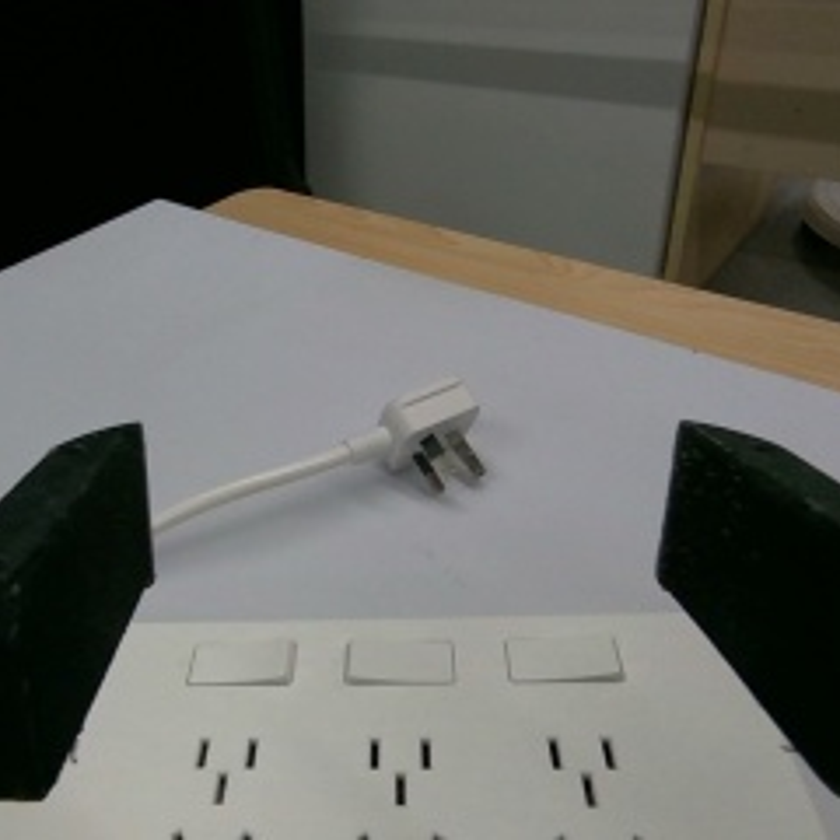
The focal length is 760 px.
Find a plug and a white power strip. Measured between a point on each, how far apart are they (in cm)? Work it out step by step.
Plug: at (428, 418), depth ≈ 28.3 cm
White power strip: at (474, 726), depth ≈ 19.1 cm
Difference across the image ≈ 7.8 cm
Depth difference = 28.3 − 19.1 = 9.2 cm
Total distance = √(difference across the image² + depth difference²) = √(7.8² + 9.2²) = 12.1 cm
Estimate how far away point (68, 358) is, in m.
0.405
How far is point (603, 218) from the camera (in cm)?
139.6
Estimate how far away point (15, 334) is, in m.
0.435
